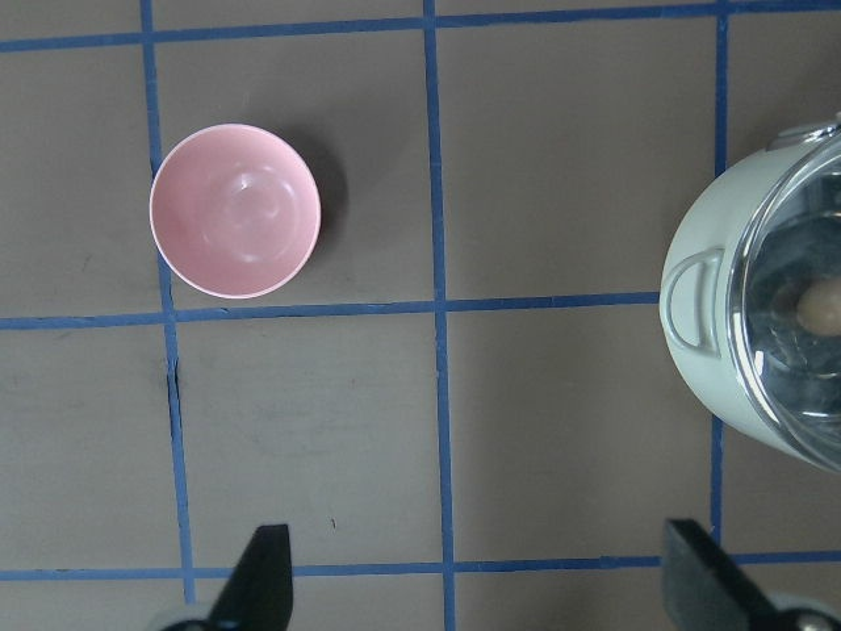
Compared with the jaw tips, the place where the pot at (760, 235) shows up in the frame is higher.
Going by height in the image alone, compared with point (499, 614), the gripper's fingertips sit higher.
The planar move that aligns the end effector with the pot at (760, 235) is 201mm to the right and 85mm up.
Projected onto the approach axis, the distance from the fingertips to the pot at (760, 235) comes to 234mm.
